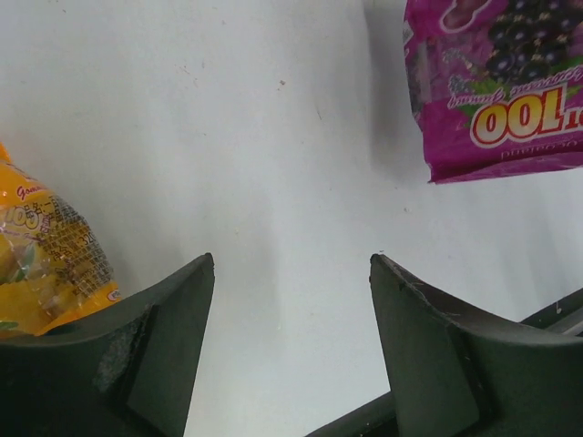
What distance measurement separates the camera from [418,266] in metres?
0.304

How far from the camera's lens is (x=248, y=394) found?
0.745ft

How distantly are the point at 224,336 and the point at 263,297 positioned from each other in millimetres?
35

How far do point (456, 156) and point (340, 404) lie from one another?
192 mm

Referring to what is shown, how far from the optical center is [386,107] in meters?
0.309

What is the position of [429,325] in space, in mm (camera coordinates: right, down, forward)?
(33, 25, 86)

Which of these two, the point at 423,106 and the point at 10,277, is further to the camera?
the point at 423,106

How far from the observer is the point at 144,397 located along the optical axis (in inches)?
3.27

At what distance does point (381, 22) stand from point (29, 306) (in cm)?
33.4

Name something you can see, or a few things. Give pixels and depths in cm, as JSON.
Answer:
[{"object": "orange-yellow candy bag", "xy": [46, 263], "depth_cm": 14.6}, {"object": "purple bag", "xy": [501, 82], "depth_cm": 22.0}]

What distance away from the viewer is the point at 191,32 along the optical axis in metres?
0.238

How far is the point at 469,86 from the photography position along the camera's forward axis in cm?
23.1

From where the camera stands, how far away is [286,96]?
0.871 ft

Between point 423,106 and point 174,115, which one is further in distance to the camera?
point 423,106

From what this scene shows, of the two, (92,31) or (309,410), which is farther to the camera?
(309,410)

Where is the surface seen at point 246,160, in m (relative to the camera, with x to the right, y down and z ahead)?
(-0.033, -0.042, 0.245)

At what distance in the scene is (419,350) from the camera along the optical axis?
0.093 meters

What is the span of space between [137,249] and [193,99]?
0.104 meters
